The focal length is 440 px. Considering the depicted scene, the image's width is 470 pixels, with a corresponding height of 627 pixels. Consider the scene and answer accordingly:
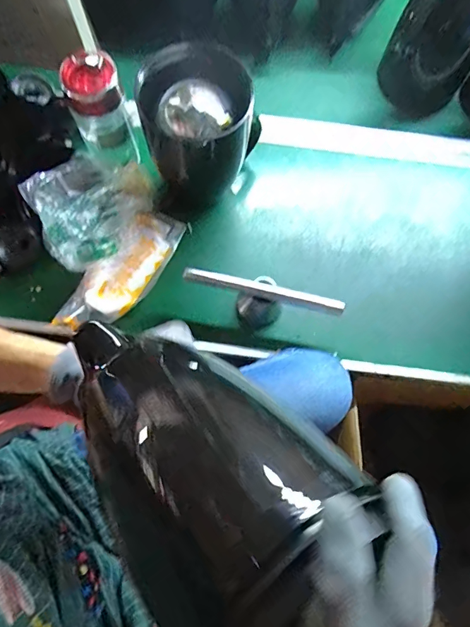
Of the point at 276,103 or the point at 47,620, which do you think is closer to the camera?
the point at 47,620

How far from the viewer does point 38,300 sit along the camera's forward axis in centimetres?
60.2

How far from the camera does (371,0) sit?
680 mm

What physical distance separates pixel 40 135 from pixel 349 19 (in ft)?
1.656

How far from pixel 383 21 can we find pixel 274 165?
0.291 metres

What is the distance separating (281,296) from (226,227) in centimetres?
15.0

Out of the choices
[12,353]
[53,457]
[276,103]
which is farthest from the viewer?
[276,103]

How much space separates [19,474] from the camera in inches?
17.52

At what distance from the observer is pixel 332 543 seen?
165 mm

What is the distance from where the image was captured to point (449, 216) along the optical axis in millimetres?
659

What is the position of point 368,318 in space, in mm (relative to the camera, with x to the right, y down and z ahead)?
(187, 8, 621)

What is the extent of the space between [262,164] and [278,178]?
33mm

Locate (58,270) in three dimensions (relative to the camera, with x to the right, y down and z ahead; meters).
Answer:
(-0.235, -0.057, 0.590)

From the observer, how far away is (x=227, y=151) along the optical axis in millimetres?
545

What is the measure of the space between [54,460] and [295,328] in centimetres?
33.5

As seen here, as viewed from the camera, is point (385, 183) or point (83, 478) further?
point (385, 183)

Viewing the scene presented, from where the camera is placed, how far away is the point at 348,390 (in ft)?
1.694

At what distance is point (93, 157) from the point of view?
1.926 feet

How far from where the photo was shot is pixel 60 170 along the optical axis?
53.4 cm

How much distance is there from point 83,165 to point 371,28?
0.510 metres

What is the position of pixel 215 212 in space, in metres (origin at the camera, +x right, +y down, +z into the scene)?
(-0.029, -0.146, 0.638)

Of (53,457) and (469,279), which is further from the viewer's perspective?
(469,279)

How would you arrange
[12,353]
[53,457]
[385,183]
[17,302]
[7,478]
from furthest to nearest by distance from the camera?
[385,183] → [17,302] → [53,457] → [7,478] → [12,353]
